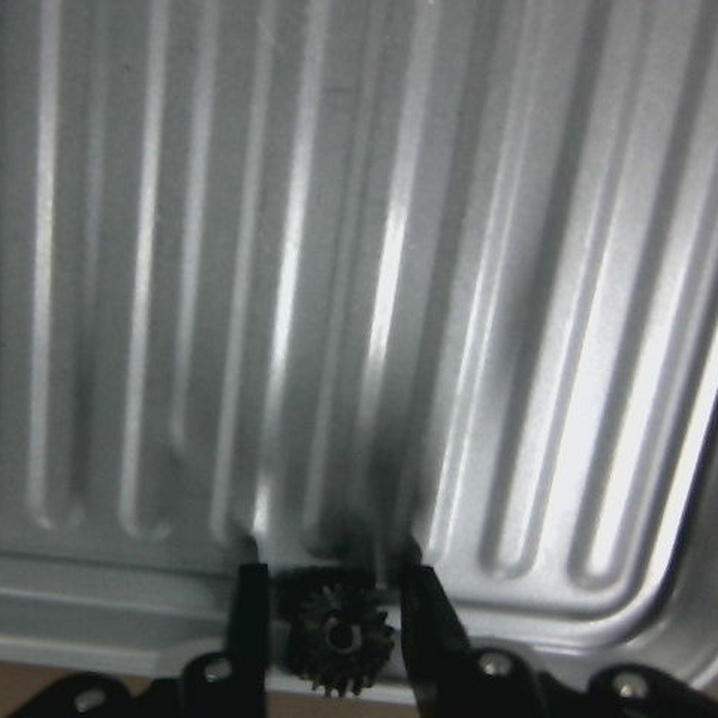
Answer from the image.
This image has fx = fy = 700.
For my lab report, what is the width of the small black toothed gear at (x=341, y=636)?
~0.021 metres.
